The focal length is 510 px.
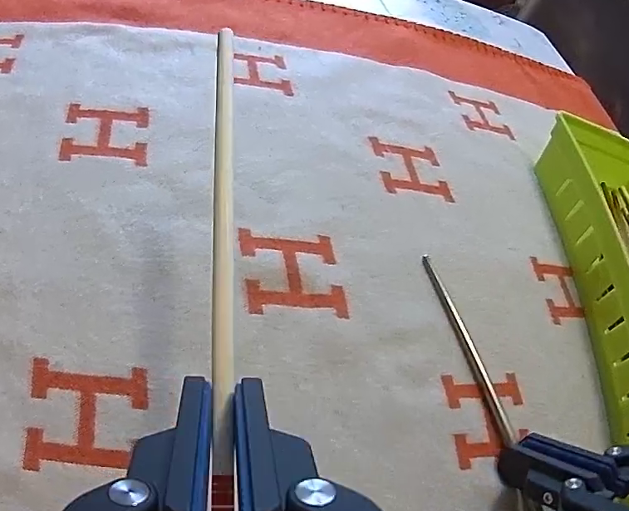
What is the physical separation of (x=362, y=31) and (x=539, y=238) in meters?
0.207

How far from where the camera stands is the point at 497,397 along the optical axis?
0.225 metres

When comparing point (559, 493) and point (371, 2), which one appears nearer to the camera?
point (559, 493)

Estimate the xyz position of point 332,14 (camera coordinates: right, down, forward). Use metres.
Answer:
(0.020, -0.192, 0.379)

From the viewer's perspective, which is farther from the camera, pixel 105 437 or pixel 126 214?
pixel 126 214

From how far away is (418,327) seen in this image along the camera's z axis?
0.769ft

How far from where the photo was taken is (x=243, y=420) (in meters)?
0.100

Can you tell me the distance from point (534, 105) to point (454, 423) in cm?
30.2

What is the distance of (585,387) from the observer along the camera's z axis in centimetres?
24.8

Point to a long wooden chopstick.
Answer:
(219, 197)

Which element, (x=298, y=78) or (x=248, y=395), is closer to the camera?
(x=248, y=395)

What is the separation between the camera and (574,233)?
0.967ft

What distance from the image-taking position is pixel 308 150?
0.912ft

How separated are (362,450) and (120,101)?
0.707 ft

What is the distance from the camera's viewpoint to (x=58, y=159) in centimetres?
22.5

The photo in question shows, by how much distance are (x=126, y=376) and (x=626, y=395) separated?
248 mm

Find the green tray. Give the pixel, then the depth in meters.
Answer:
(583, 213), 0.286 meters

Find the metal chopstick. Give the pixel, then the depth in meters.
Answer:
(467, 342), 0.237 meters

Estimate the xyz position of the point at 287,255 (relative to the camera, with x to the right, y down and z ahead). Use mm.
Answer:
(-12, 0, 233)

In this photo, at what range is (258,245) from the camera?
0.761ft
